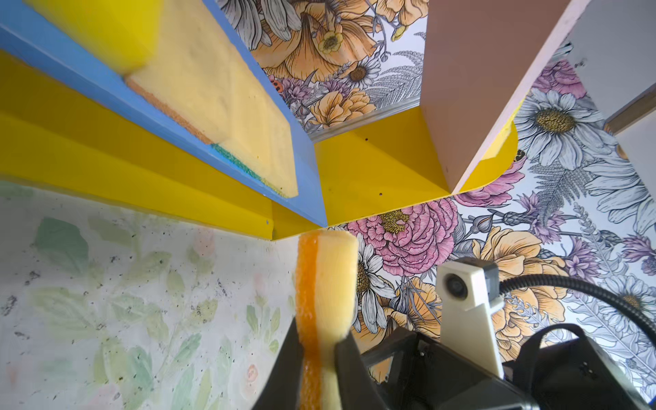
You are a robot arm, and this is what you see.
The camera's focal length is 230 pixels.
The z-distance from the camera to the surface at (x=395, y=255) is 76 cm.
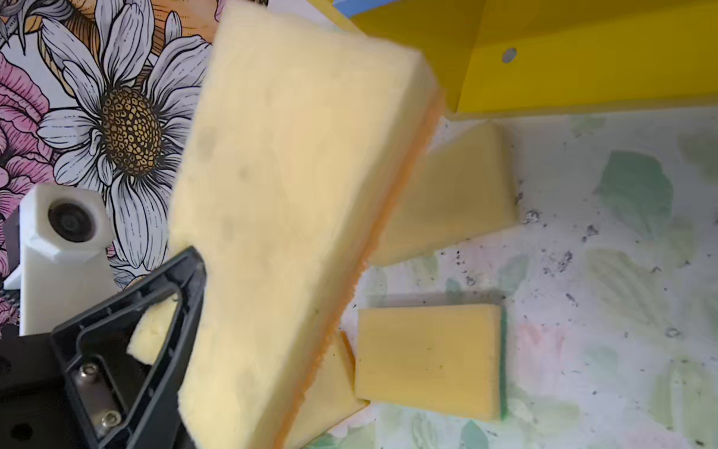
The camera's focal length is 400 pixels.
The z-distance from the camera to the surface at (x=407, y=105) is 9 cm.
